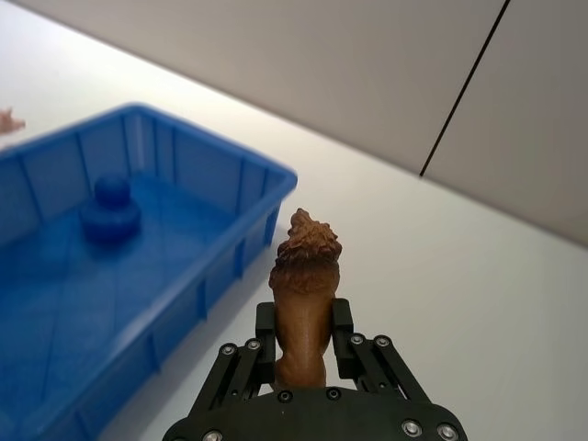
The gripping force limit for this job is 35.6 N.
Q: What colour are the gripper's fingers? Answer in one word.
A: Black
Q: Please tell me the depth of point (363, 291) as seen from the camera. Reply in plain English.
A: The estimated depth of point (363, 291) from the camera is 31.4 cm.
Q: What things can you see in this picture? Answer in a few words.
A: A gripper, a brown figurine, a blue bin, a rounded blue object and part of a pinkish object.
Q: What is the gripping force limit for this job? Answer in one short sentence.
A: The gripping force limit is 35.6 N.
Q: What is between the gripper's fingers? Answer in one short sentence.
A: A brown figurine-like object with a textured top is between the gripper's fingers.
